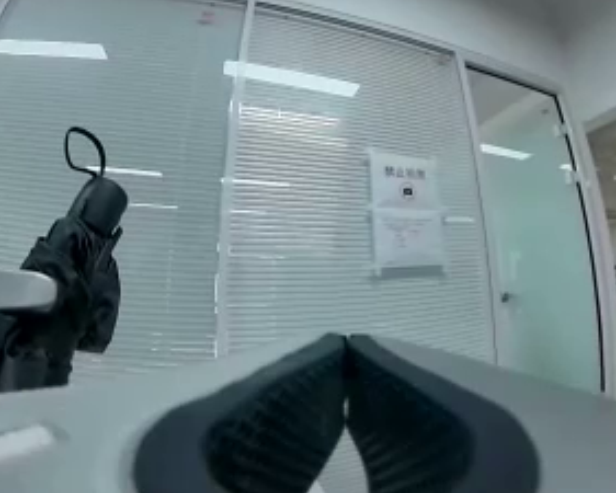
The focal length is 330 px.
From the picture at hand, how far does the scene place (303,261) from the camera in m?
1.16

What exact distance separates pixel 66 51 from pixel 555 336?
8.608 feet

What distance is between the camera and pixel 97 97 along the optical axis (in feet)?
3.35

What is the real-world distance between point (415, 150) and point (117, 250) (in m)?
1.19

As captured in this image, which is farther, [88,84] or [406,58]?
[406,58]

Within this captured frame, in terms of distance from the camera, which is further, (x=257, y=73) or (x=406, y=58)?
(x=406, y=58)

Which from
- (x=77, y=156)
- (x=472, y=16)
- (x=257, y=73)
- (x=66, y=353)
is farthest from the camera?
(x=472, y=16)

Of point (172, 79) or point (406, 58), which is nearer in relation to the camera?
point (172, 79)

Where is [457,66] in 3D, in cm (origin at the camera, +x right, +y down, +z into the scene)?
(78.0, -92.3, 143.9)

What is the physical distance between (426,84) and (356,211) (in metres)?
0.76

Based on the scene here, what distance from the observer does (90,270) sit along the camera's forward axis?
0.736 ft

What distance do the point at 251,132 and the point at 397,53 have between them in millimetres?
842

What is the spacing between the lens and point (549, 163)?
1.64 meters

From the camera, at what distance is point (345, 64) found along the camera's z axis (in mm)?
1274

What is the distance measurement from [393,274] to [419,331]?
0.814 ft

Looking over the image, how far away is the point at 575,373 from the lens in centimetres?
153.8

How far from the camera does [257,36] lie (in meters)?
1.19

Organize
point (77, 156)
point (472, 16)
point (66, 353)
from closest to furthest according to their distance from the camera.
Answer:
point (66, 353) → point (77, 156) → point (472, 16)

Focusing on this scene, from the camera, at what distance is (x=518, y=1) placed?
1676 millimetres

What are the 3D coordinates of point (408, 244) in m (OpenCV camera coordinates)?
(0.390, -0.001, 1.257)

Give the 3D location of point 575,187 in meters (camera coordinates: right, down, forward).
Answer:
(1.691, -0.302, 1.679)

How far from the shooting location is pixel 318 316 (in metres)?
1.16

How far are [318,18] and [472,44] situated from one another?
950mm
